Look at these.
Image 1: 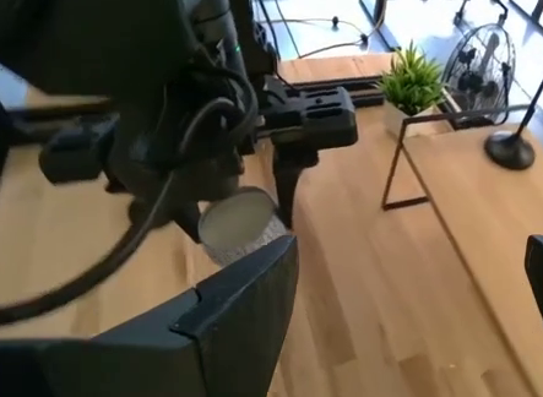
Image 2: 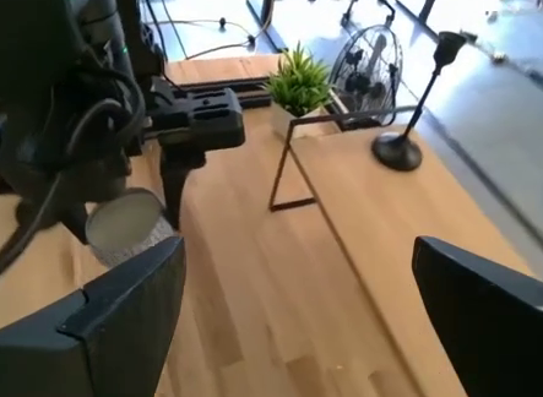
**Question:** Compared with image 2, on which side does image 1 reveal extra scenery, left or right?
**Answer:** left

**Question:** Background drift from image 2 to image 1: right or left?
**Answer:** right

